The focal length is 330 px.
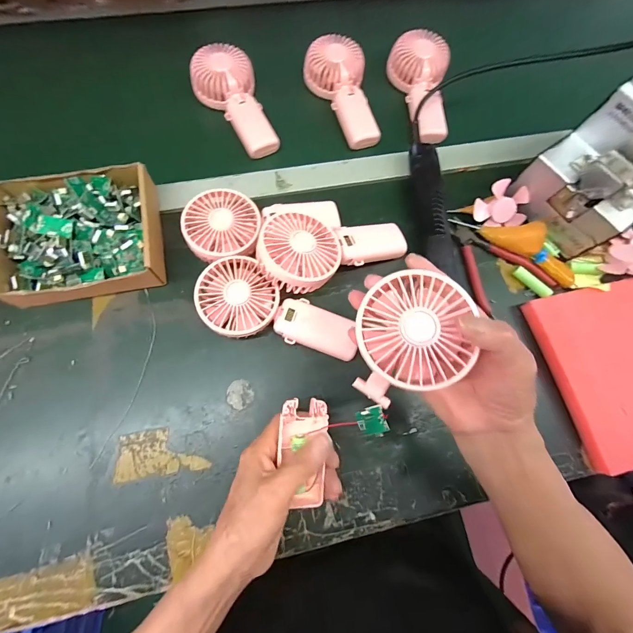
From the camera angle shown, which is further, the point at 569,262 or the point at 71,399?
the point at 569,262

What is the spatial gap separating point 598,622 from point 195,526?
1.129ft

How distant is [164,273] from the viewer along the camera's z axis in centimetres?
37.9

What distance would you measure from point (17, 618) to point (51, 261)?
1.068ft

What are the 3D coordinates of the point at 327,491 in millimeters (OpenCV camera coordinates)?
(8, 156, 308)

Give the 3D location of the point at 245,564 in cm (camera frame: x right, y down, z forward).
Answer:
(-5.5, 18.5, 25.6)

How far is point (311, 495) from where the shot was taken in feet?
1.023

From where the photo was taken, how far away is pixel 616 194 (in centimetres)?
37.3

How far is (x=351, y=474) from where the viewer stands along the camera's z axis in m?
0.356

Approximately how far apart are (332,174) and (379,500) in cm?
39.8

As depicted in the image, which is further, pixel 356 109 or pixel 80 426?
pixel 356 109

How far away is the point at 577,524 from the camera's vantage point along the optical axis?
27.3 centimetres

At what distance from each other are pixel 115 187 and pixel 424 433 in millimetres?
439

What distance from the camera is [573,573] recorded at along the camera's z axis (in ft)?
0.936

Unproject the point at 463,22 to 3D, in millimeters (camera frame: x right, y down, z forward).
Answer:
(292, -592, 647)

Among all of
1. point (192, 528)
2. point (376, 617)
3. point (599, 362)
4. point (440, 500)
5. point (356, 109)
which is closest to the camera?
point (376, 617)

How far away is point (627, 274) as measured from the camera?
0.418 metres

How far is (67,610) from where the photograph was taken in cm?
29.6

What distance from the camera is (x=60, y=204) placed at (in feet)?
1.119

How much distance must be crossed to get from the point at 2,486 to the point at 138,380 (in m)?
0.150

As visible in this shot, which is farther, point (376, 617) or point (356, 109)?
point (356, 109)

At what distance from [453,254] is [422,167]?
0.390 ft

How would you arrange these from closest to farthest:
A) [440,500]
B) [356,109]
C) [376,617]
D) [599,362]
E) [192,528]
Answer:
[376,617], [192,528], [440,500], [599,362], [356,109]
